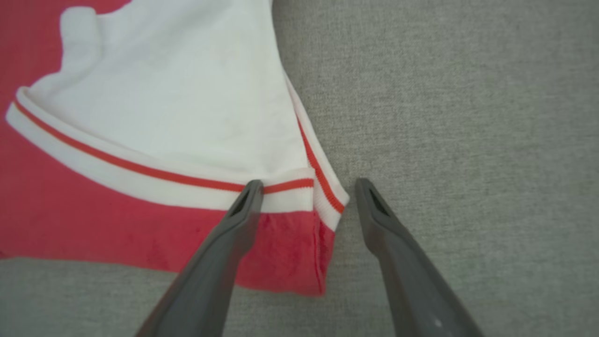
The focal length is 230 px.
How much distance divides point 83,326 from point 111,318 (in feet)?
0.055

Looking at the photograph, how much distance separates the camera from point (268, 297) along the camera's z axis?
3.85 inches

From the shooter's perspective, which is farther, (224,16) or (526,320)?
(224,16)

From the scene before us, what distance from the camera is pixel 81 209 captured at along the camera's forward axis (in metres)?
0.111

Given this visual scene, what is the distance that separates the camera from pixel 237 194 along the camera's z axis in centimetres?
10.5

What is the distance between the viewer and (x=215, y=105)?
11.3 centimetres

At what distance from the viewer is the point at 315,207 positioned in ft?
0.331

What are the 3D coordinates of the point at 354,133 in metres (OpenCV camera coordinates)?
(0.025, -0.016, 0.106)

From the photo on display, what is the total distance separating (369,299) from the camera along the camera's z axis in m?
0.095

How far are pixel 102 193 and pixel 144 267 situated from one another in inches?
1.66

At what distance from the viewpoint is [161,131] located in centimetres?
11.3

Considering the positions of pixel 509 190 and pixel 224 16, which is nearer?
pixel 509 190

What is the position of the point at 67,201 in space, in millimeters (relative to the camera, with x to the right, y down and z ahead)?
(-117, 17, 112)

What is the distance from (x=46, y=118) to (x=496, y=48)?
0.766 feet

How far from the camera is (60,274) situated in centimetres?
10.8

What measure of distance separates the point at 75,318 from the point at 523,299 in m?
0.203
